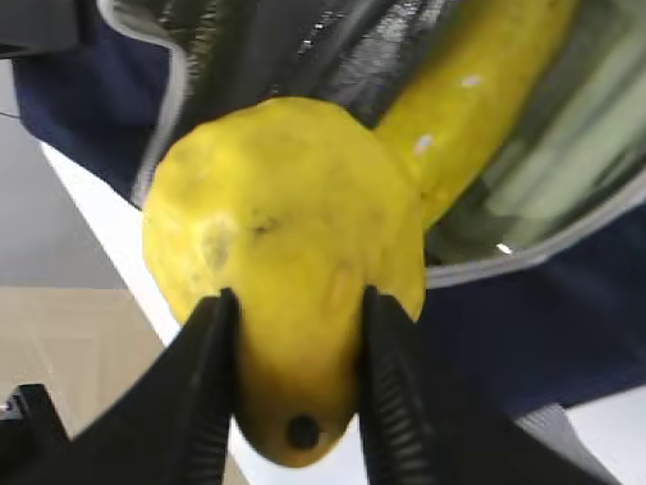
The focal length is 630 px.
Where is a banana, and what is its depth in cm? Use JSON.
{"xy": [456, 113], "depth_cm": 22.7}
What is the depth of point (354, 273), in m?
0.114
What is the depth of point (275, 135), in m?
0.127
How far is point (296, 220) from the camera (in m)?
0.114
